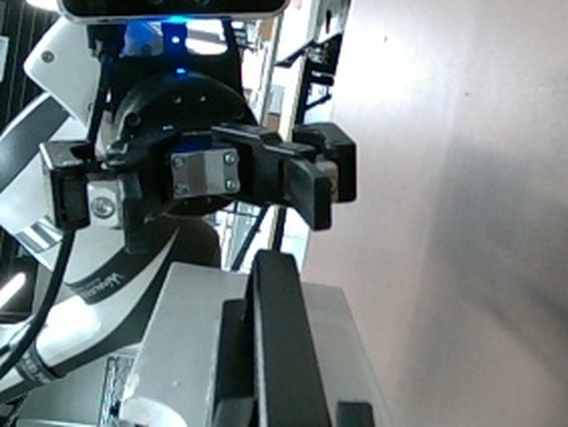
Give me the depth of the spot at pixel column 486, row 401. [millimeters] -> That's 465 millimeters.
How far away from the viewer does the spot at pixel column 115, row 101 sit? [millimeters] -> About 354 millimeters.
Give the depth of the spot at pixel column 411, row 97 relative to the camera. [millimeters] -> Its depth is about 778 millimeters.
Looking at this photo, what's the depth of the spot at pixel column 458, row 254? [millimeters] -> Depth: 558 millimeters.
